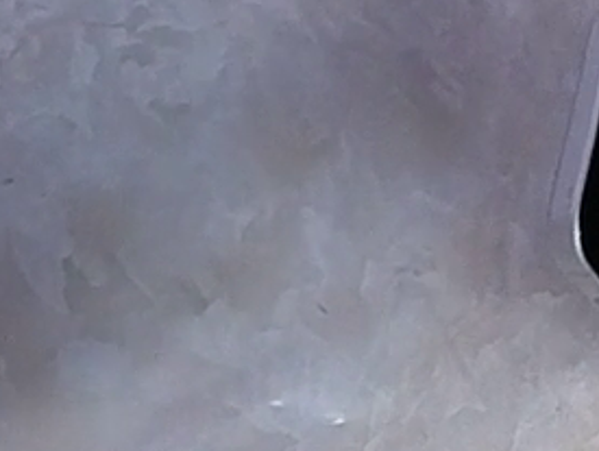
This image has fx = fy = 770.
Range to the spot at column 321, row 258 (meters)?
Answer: 0.223 meters
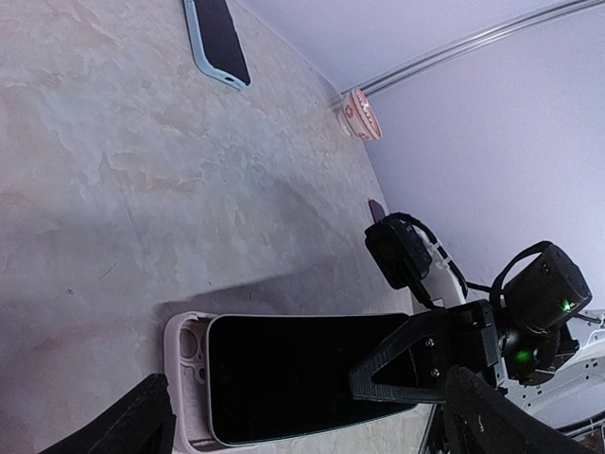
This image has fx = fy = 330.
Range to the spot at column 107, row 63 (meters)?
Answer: 0.171 meters
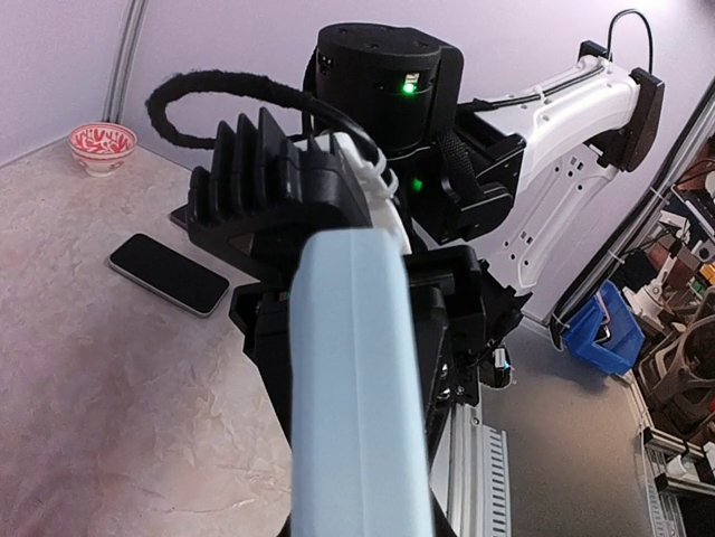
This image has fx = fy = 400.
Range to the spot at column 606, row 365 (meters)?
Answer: 0.685 meters
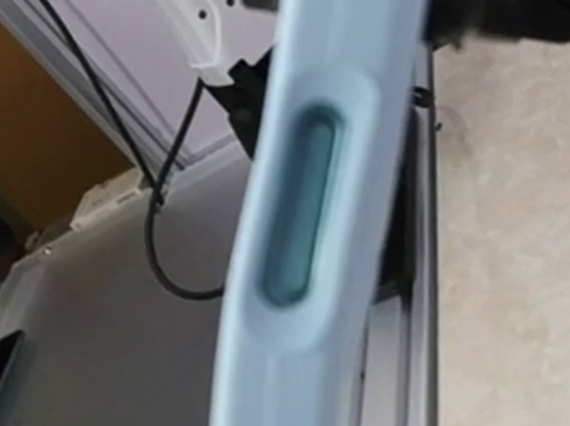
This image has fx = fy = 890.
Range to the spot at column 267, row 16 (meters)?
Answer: 0.505 meters
